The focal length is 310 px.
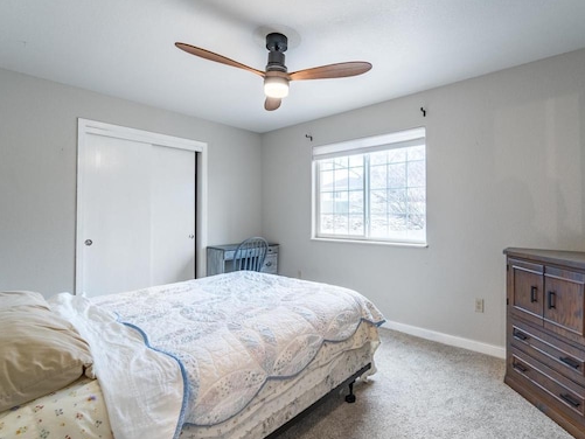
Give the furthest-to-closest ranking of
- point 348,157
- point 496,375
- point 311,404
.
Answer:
point 348,157, point 496,375, point 311,404

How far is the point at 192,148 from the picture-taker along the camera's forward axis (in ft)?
12.7

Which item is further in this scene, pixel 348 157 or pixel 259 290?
pixel 348 157

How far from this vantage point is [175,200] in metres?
3.83

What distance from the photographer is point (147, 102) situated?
11.3 feet

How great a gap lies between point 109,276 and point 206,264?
3.42ft

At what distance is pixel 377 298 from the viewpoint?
3.30m

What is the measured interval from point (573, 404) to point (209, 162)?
3.94m

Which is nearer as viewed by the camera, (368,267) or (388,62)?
(388,62)

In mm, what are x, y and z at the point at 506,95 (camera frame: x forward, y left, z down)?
(2452, -1762, -1020)

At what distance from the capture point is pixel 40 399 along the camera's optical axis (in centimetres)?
99

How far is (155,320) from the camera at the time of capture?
1635 mm

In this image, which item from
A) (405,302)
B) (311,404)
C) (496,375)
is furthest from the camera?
(405,302)

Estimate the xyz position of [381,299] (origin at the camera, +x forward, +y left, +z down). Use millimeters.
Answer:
(3271, -969, 866)

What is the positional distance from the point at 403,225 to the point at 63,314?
2.83 meters

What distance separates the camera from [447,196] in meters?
2.79

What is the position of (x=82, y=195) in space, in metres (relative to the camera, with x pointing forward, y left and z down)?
(3.09, 1.96, -0.22)

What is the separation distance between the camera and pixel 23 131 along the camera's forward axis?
9.20 feet

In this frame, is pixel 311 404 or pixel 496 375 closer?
pixel 311 404

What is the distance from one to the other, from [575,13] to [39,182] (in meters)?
4.11

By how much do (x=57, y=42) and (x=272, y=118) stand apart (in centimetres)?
210

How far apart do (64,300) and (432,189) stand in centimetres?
293

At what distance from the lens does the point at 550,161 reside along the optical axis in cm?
224
